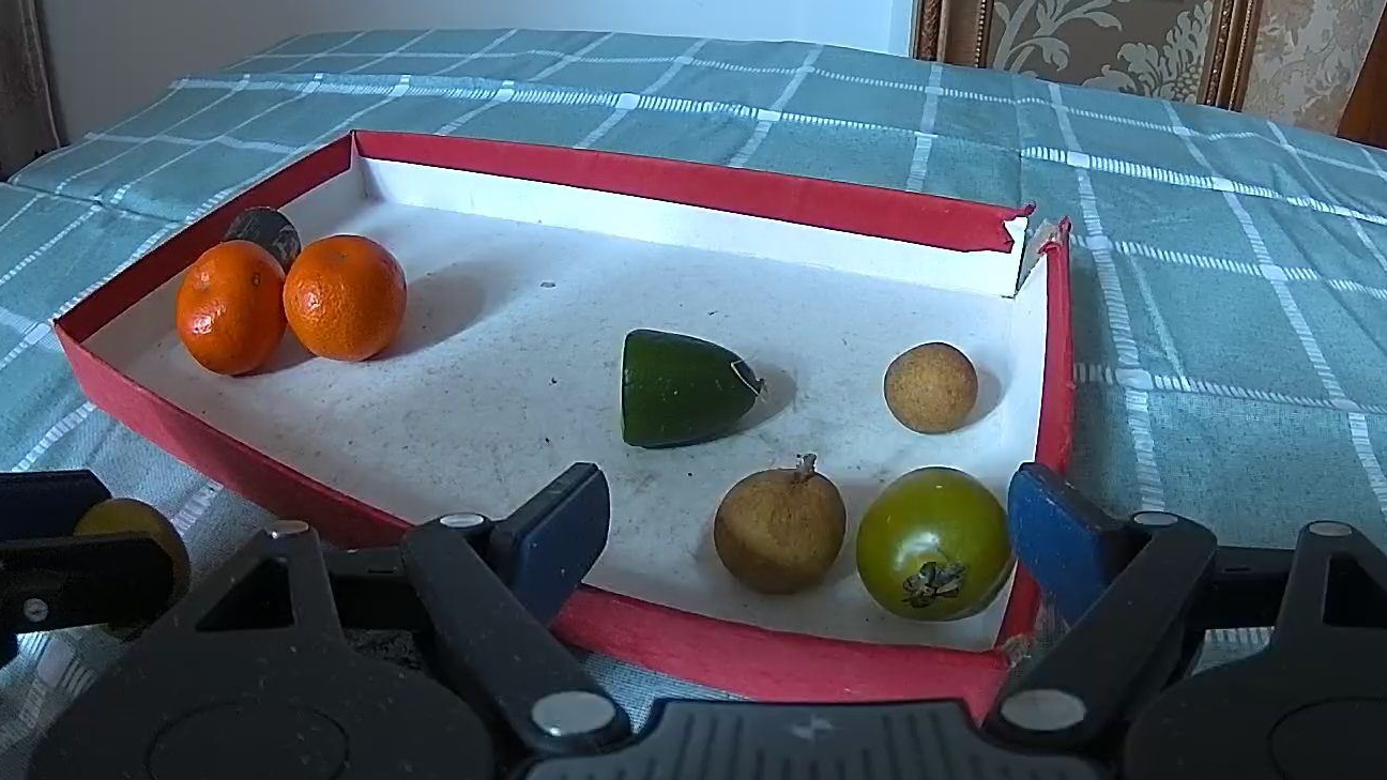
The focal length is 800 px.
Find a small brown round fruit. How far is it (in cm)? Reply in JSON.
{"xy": [778, 526], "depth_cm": 16.6}
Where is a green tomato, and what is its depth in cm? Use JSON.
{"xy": [933, 541], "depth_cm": 15.7}
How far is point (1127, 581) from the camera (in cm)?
7.6
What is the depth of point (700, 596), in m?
0.174
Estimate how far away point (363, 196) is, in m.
0.339
